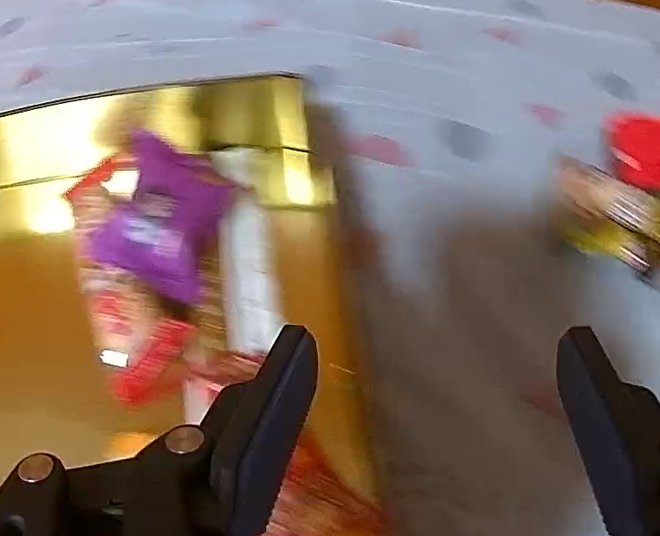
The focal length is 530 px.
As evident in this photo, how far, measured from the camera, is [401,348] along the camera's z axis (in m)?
0.221

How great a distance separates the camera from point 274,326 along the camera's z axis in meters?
0.218

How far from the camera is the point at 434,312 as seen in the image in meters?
0.231

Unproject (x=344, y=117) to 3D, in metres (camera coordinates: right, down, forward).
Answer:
(0.007, -0.087, 0.302)

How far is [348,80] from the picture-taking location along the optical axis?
12.67 inches

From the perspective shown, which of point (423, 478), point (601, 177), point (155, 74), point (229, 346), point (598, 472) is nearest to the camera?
point (598, 472)

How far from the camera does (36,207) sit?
26.9cm

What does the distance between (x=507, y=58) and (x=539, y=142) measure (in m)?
0.090

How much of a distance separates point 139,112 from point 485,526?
0.242 metres

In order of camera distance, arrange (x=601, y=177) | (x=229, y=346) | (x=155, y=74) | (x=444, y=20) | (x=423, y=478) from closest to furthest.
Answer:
1. (x=423, y=478)
2. (x=229, y=346)
3. (x=601, y=177)
4. (x=155, y=74)
5. (x=444, y=20)

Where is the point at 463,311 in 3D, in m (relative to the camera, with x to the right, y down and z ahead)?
(0.059, 0.020, 0.231)

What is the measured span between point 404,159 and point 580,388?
0.206 metres

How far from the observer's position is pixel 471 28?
1.196ft

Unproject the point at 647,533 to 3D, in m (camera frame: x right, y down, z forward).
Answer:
(0.042, 0.040, 0.060)

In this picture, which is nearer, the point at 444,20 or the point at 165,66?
the point at 165,66

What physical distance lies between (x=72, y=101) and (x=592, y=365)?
0.848 ft

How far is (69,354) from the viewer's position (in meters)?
0.220

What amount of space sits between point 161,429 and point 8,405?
0.079 metres

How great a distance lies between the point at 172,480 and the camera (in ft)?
0.249

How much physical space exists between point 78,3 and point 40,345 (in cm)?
32.9

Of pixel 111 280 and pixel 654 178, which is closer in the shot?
pixel 111 280

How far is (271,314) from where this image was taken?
0.220m

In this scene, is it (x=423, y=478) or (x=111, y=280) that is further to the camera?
(x=111, y=280)
